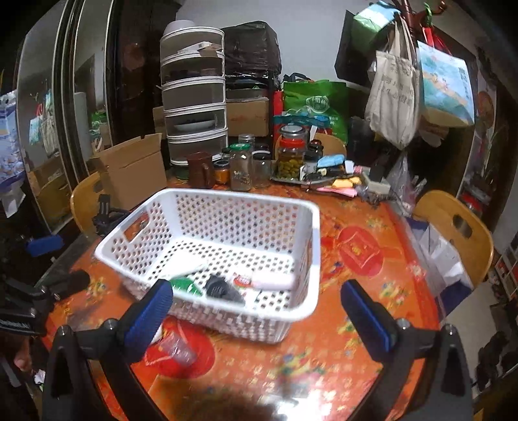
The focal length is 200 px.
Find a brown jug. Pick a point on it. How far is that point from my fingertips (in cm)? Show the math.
Where the fingertips would meet: at (257, 277), depth ≈ 12.9 cm
Brown jug: at (201, 170), depth ≈ 58.9 cm
Ahead = object depth − fingertip depth = 58.9 − 12.9 = 46.0 cm
Right of the fingertips ≈ -17.2 cm
Down from the fingertips ≈ -19.9 cm
Total distance = √(ahead² + right² + down²) = √(46.0² + (-17.2)² + (-19.9)²) = 53.0 cm
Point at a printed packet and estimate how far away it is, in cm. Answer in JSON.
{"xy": [243, 278], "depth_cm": 32.5}
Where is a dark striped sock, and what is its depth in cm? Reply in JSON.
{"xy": [222, 288], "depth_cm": 24.9}
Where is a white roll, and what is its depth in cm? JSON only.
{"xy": [275, 280], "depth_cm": 30.0}
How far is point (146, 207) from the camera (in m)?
0.33
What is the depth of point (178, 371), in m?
0.20
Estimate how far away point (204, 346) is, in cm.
24.1
